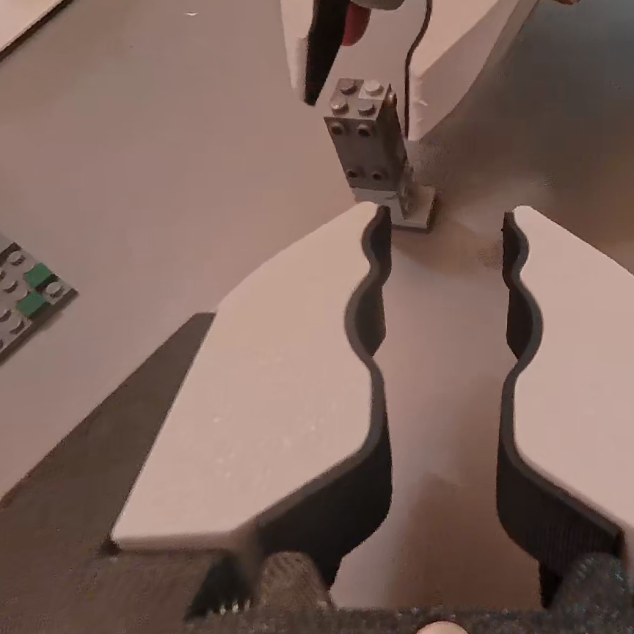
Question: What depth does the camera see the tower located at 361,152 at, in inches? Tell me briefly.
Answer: The camera sees the tower located at 361,152 at a depth of 7.0 inches.

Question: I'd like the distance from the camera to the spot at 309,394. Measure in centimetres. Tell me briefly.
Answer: In camera coordinates, the spot at 309,394 has a depth of 8.3 centimetres.

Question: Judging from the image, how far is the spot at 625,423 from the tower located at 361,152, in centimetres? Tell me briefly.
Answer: Between the spot at 625,423 and the tower located at 361,152, the distance is 12.7 centimetres.

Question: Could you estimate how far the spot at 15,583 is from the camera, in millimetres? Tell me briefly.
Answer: The spot at 15,583 lies at roughly 69 millimetres from the camera.

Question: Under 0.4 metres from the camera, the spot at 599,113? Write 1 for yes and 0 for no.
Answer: 1

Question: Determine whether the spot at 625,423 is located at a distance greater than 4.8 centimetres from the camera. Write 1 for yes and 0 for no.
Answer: 1

